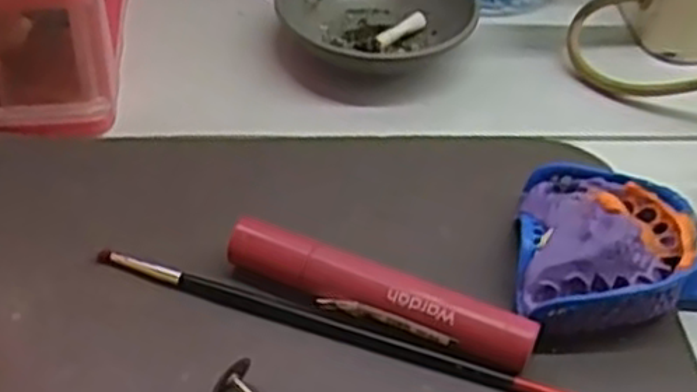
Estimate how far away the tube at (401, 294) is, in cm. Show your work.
Edges: (230, 233), (531, 351)
True span ~ 10.7 cm
Apparent span = sqrt((531 - 230)**2 + (351 - 233)**2) = 323 px
Focal length ~ 870 px
Depth = focal length * true span / apparent span = 870 * 10.7 / 323 = 28.8 cm
